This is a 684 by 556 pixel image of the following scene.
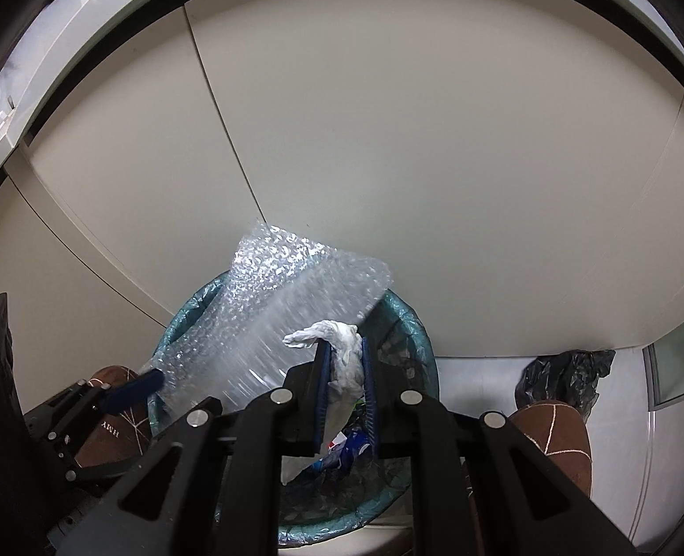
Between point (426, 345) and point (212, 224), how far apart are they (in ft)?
0.855

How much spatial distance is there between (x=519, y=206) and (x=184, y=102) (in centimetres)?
29.0

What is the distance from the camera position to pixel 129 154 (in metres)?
0.193

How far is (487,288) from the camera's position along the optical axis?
31.1 cm

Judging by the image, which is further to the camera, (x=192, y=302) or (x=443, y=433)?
(x=192, y=302)

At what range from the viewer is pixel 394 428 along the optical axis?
67 mm

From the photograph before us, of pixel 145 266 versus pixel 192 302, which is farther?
pixel 145 266

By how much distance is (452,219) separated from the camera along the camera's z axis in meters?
0.225

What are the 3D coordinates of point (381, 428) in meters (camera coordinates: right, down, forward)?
(0.011, 0.042, 0.067)

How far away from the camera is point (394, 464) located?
0.600 ft

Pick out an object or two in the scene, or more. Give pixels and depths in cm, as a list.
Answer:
- crumpled white tissue (342, 356): 11.3 cm

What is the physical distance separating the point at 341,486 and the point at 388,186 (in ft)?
0.925

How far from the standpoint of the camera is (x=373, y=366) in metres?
0.097

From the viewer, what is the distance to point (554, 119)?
118 millimetres

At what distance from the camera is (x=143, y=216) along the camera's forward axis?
0.921 feet

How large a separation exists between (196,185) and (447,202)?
236 mm

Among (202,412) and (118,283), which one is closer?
(202,412)

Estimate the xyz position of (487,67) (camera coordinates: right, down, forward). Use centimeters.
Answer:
(8.5, -12.5, 10.7)
